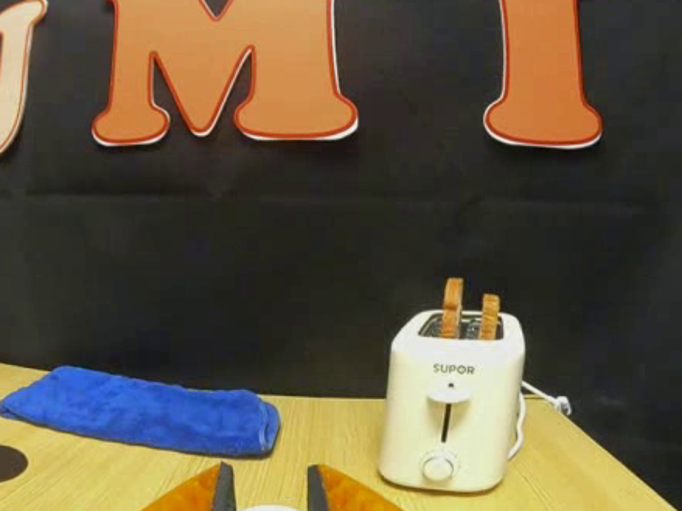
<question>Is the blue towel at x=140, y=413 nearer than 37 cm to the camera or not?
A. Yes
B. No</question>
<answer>B</answer>
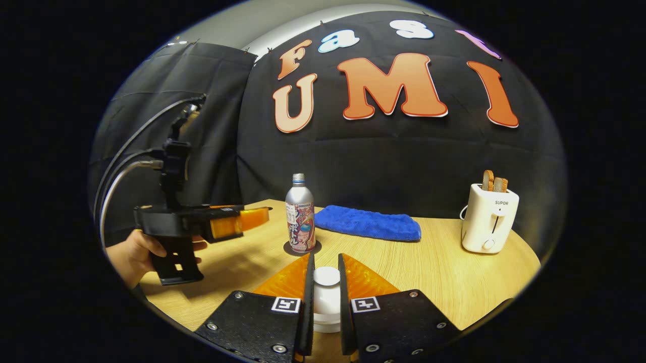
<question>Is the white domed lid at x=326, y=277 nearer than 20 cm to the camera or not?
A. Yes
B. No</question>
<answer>A</answer>
